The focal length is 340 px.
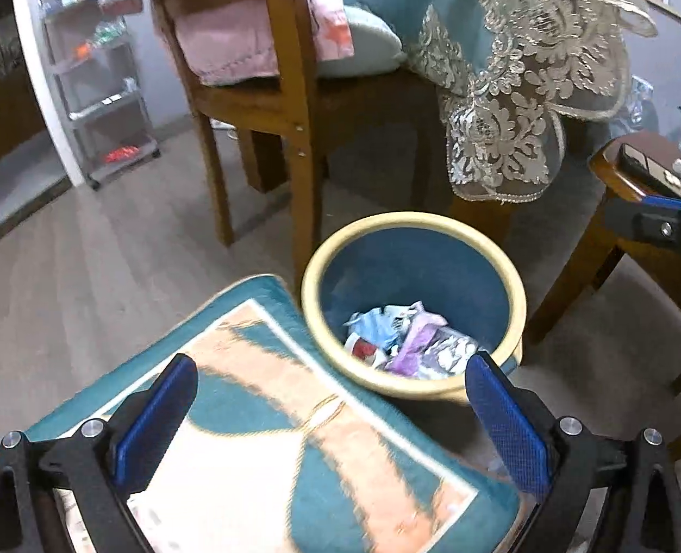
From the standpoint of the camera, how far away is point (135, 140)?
1.201m

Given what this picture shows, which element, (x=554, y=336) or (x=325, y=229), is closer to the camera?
(x=554, y=336)

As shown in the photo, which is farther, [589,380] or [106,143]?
[106,143]

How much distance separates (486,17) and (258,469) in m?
0.524

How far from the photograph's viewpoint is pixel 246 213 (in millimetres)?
916

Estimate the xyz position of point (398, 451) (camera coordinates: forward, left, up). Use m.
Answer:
(0.277, -0.054, -0.162)

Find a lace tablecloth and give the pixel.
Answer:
(514, 90)

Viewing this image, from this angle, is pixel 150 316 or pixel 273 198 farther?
pixel 273 198

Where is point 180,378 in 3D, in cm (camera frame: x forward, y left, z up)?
(9.7, 5.2, -3.4)

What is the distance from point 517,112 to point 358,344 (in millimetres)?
382

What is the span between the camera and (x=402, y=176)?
1021 millimetres

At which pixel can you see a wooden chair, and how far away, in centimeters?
[280, 101], 40.8 centimeters

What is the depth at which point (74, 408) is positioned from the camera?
0.942 ft

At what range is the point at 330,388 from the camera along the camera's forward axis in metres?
0.323

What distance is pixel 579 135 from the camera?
1108mm

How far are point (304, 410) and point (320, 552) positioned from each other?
0.470ft

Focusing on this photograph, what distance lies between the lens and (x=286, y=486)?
0.261 m

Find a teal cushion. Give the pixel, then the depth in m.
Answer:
(280, 454), 0.282 m

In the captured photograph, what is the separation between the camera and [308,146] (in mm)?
425

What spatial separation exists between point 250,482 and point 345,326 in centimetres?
30.2
